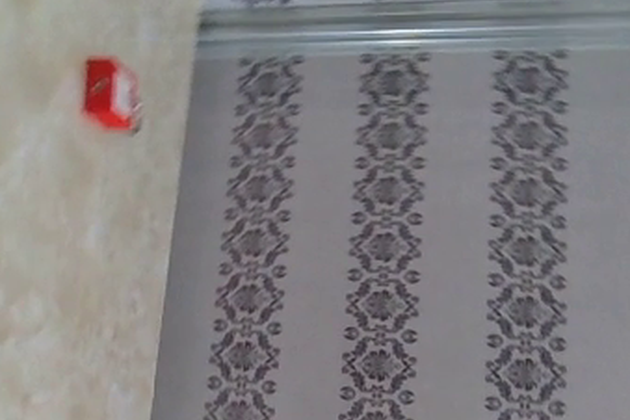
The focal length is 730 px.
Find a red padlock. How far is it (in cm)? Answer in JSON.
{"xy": [110, 84], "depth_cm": 49.8}
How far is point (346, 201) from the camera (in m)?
0.749
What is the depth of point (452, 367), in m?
0.692
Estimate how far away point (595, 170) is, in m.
0.701
